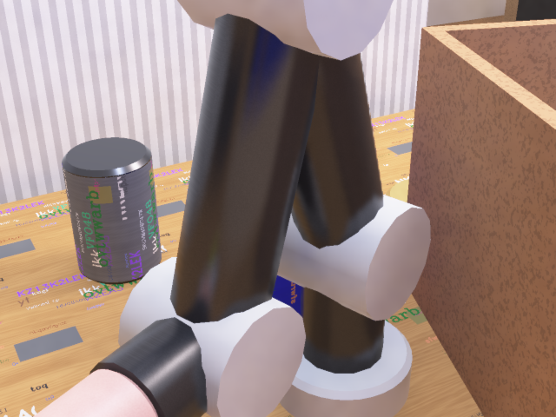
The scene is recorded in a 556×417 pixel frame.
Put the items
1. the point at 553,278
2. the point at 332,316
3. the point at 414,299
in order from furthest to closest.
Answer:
1. the point at 414,299
2. the point at 332,316
3. the point at 553,278

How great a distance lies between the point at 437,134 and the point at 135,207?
0.825 feet

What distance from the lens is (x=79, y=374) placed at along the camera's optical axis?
0.55m

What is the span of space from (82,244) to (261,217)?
304 mm

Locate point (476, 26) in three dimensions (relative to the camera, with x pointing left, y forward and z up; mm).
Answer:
(-146, 555, 134)

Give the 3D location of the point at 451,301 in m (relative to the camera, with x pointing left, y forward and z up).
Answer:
(-0.127, 0.549, -0.068)

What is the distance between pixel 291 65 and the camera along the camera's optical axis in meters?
0.35

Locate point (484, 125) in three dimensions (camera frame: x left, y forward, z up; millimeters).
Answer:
(-128, 466, 51)

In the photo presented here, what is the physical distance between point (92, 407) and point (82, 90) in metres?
0.52

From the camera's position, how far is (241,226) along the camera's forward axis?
379 millimetres

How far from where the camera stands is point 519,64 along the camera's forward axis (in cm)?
57.0

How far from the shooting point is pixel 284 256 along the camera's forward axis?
469 millimetres

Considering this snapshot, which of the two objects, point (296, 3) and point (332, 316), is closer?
point (296, 3)

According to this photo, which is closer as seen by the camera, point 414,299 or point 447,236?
point 447,236

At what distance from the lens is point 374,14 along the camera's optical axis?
35.4cm

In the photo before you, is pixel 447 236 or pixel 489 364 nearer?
pixel 489 364

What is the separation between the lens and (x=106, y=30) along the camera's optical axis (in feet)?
2.61

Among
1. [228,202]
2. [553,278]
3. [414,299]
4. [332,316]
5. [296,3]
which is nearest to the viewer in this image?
[296,3]

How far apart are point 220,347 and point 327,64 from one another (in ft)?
0.51

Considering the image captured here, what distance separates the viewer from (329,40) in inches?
13.09

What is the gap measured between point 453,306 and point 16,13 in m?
0.51

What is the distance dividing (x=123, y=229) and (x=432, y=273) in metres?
0.25

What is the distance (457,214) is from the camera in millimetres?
522
